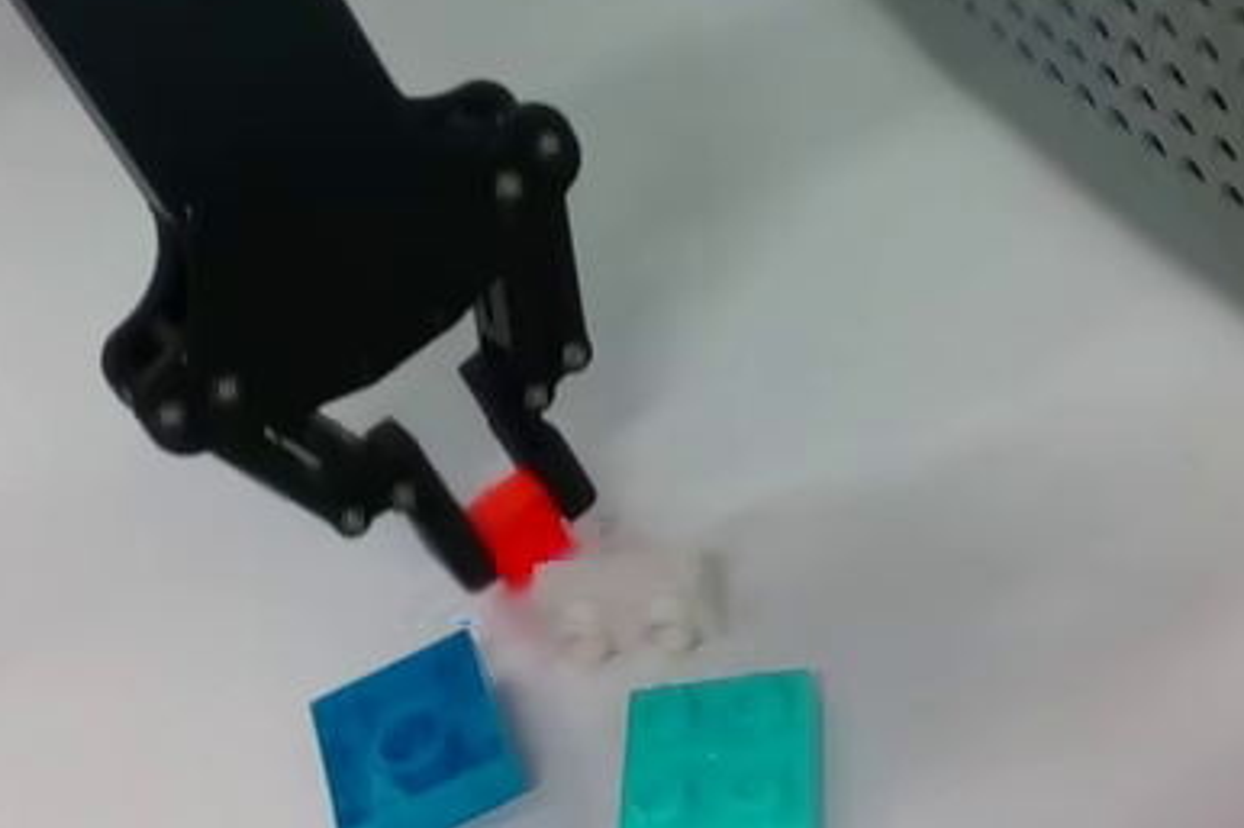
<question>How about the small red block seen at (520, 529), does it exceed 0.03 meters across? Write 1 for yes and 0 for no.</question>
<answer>0</answer>
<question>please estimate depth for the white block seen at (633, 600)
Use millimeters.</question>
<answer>Approx. 353 millimeters.</answer>
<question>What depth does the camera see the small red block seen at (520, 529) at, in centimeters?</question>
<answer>Approx. 36.2 centimeters.</answer>
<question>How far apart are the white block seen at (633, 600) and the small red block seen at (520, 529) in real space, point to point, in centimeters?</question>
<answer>Approx. 2.5 centimeters.</answer>
